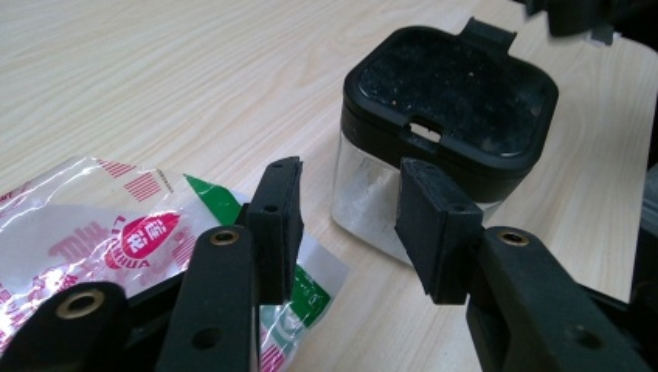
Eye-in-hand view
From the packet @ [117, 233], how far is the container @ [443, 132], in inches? 5.1 inches
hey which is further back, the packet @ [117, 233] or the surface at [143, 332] The packet @ [117, 233]
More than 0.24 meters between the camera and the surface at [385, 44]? No
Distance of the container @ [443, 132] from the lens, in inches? 4.5 inches
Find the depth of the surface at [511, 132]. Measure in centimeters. 11.6 centimeters
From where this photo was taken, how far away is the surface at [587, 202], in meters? 0.216 meters
